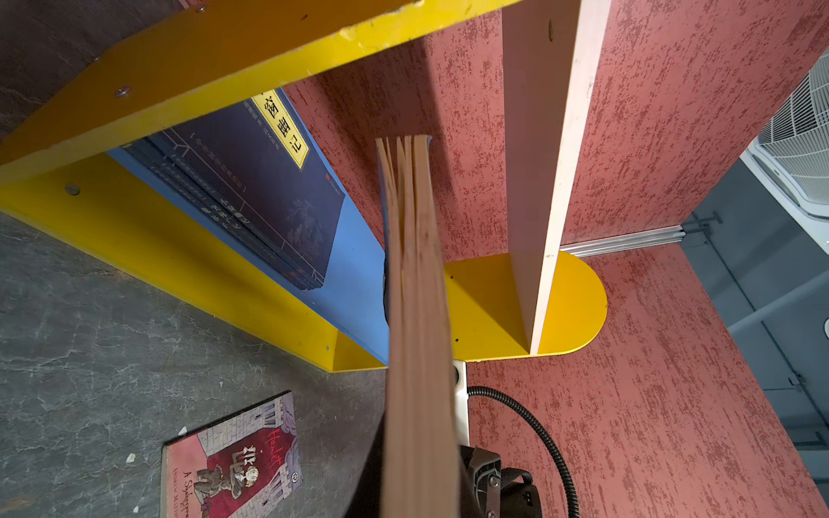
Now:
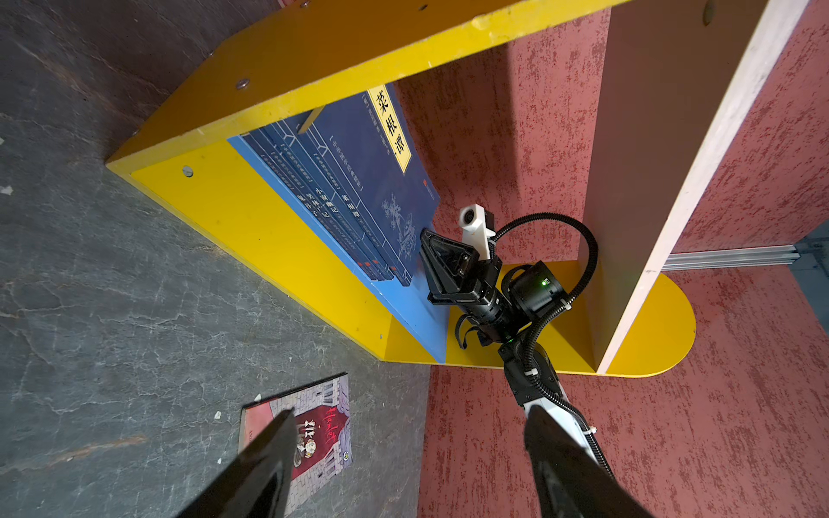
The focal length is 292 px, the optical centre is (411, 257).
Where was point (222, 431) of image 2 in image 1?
[137, 474]
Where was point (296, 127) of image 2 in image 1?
[190, 136]
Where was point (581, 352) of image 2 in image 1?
[516, 338]
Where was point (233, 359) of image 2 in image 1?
[148, 393]
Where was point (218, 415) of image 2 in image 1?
[131, 457]
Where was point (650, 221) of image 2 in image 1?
[543, 211]
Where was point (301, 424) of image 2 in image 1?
[239, 452]
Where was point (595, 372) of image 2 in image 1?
[529, 354]
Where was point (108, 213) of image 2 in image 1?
out of view
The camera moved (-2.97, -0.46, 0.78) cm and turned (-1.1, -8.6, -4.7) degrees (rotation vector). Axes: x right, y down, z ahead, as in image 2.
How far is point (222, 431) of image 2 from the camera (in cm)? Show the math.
Match in image 1: (137, 474)
Lens distortion: small, but non-square pixels can throw off triangulation
Depth by eye ~ 30.6 cm
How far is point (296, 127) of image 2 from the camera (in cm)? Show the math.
Match in image 1: (190, 136)
Lens distortion: small, but non-square pixels can throw off triangulation
Depth by eye ~ 19.1 cm
